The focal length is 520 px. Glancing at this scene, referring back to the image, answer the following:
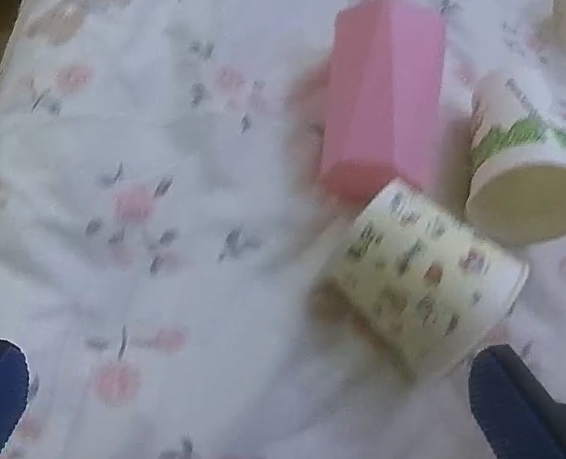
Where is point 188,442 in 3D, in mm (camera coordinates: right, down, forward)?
(-38, 88, 199)

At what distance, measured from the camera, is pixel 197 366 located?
21.8 centimetres

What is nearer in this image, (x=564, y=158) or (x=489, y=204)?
(x=564, y=158)

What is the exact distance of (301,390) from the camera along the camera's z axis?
223 mm

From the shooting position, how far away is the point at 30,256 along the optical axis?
212 millimetres

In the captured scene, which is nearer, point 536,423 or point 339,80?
point 536,423

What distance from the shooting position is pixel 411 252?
202 millimetres

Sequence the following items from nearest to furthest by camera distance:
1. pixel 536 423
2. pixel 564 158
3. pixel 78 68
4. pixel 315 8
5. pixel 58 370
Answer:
pixel 536 423, pixel 58 370, pixel 564 158, pixel 78 68, pixel 315 8

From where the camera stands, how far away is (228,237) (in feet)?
0.814

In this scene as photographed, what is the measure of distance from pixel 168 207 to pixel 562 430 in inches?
7.98

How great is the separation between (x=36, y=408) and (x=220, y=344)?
8.4cm

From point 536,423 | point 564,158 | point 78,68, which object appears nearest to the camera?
point 536,423

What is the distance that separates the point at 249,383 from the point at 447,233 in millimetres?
105

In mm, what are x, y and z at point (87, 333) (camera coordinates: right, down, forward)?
(-84, 46, 212)

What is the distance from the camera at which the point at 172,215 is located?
0.245m

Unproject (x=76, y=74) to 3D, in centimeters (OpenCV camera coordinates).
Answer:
(-10.7, -8.0, 24.8)

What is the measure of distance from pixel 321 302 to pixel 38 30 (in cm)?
22.0

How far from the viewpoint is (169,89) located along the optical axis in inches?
10.37

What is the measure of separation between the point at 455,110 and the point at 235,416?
0.719 ft

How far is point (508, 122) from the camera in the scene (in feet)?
0.807

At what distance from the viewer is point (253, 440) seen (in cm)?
20.9

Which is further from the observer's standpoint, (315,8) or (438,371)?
(315,8)
